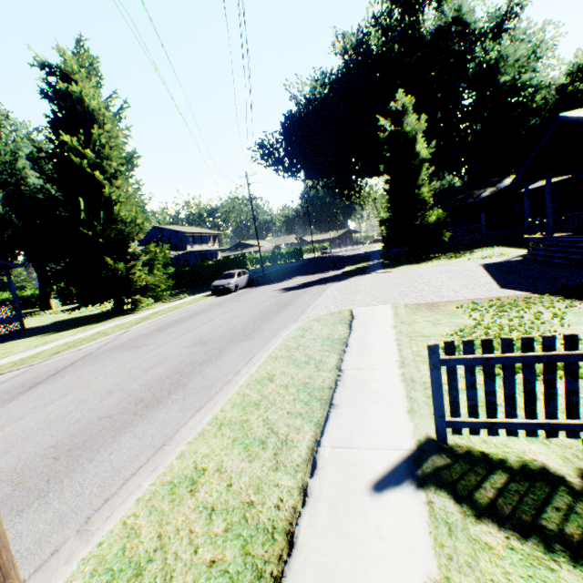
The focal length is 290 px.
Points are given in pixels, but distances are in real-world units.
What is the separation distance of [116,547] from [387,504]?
265 cm

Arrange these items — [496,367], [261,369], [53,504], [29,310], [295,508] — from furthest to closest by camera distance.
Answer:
[29,310]
[261,369]
[496,367]
[53,504]
[295,508]

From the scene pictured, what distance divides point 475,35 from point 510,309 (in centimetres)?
5305

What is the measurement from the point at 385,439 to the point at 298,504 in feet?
4.52

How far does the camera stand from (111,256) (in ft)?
68.3

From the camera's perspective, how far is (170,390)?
649cm

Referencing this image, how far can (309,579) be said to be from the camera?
7.48ft

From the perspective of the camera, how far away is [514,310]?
26.4 ft

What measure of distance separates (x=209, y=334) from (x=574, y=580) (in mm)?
10091

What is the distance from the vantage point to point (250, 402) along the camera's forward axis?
5172 millimetres

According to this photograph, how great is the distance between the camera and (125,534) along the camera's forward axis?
9.63 ft

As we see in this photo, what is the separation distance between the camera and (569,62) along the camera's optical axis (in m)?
43.7

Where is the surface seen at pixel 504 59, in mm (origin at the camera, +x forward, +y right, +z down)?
(35031, 25562, -27861)

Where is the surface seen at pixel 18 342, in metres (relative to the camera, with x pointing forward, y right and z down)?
(16.08, -15.05, 2.79)

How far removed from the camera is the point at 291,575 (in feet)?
7.65

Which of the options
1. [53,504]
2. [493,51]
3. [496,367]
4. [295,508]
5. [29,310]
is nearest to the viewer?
[295,508]

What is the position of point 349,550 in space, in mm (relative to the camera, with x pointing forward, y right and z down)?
(2447, 486, 2176)

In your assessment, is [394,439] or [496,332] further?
[496,332]

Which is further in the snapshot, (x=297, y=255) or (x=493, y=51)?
(x=297, y=255)

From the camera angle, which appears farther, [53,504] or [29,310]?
[29,310]

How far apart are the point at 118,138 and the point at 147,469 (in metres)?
23.3

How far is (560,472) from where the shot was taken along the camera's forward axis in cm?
320

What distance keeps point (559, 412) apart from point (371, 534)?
3509 millimetres
